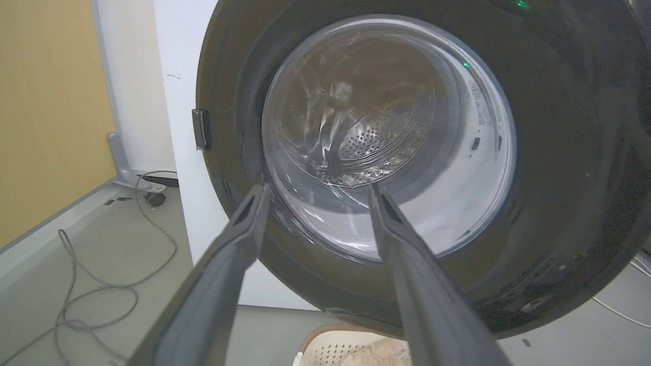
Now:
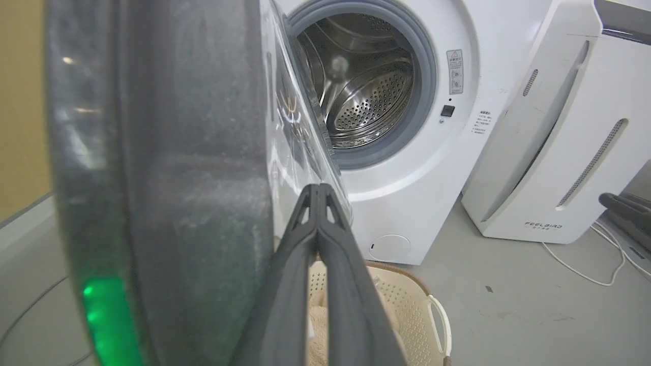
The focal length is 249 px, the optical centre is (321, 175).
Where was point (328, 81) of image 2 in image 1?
[331, 109]
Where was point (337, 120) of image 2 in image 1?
[341, 149]
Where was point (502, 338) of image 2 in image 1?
out of view
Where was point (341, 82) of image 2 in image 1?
[345, 109]
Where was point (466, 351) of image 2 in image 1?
out of view
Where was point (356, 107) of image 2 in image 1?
[361, 134]
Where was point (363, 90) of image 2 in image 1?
[369, 117]
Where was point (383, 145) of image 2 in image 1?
[402, 184]
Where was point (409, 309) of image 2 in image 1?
out of view
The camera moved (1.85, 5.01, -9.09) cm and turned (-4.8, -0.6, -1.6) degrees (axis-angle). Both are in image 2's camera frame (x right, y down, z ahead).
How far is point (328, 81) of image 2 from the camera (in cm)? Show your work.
Match in image 1: (331, 109)
Lens distortion: small
With the camera's turn undone = (331, 109) rotated by (4.8, 0.6, 1.6) degrees = (336, 86)
Shift in x = 336 - 328 = 8 px, too small to triangulate
Depth ≈ 83.2 cm
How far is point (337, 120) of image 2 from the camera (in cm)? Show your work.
Match in image 1: (341, 149)
Lens distortion: small
With the camera's turn undone = (341, 149) rotated by (4.8, 0.6, 1.6) degrees = (345, 128)
Shift in x = 345 - 337 = 8 px, too small to triangulate
Depth ≈ 90.3 cm
